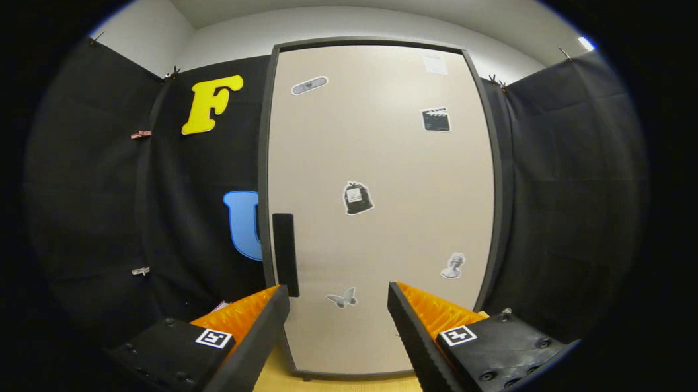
**How far into the scene is the dark vertical handle at (285, 254), counting from the camera?
(A) 32.4 cm
(B) 15.4 cm
(C) 68.0 cm**
(A)

**Distance of pixel (475, 106) relative to the dark vertical handle at (285, 254)?
(A) 42.4 cm
(B) 157.5 cm
(C) 101.7 cm
(D) 65.7 cm**
(A)

**Calculate the distance from pixel (324, 254) to the shoe cabinet at (380, 148).
(A) 20.3 cm
(B) 50.9 cm
(C) 80.7 cm
(D) 32.2 cm**
(A)

**Distance from camera: which is greater, pixel (242, 207) or pixel (436, 102)?
(A) pixel (242, 207)
(B) pixel (436, 102)**
(A)

**Could you estimate how far the shoe cabinet at (380, 148) is from the camera?
(A) 115.6 cm
(B) 31.0 cm
(C) 16.1 cm
(D) 59.9 cm**
(B)

**How far is pixel (475, 106) from me, looking through this camera?
(A) 114.2 cm
(B) 72.6 cm
(C) 29.4 cm
(D) 46.2 cm**
(C)

**Calculate the distance from pixel (440, 87) to pixel (242, 207).
(A) 75.8 cm
(B) 116.1 cm
(C) 49.4 cm
(D) 178.0 cm**
(A)

